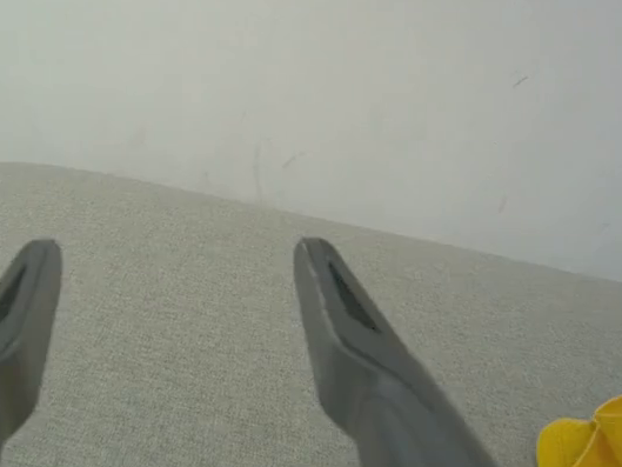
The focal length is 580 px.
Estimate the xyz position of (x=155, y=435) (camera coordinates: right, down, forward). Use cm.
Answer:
(-6.9, 9.1, 25.2)

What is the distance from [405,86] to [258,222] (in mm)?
242

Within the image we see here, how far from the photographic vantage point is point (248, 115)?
638 mm

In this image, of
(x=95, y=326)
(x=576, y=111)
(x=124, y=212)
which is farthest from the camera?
(x=576, y=111)

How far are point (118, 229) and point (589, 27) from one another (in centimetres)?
47.3

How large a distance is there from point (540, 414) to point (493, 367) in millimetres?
37

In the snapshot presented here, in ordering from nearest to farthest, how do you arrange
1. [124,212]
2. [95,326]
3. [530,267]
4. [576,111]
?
[95,326]
[124,212]
[530,267]
[576,111]

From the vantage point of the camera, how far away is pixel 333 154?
2.144 ft

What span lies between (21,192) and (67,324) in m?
0.204

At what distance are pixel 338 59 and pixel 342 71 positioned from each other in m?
0.013

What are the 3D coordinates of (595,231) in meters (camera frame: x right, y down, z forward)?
(0.298, -0.003, 0.676)

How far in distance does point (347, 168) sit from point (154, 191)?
0.242 metres

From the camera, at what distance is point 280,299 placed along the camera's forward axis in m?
0.367

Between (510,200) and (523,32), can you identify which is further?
(510,200)

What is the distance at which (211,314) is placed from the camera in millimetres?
337

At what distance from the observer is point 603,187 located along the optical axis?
653mm

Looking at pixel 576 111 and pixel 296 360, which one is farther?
pixel 576 111

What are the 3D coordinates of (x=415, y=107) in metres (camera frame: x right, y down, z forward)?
(0.105, -0.131, 0.624)

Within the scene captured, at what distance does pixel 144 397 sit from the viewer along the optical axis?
0.883ft

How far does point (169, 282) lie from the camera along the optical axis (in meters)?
0.360

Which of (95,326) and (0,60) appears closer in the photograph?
(95,326)

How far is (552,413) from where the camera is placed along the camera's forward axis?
325 millimetres

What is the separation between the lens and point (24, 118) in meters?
0.654
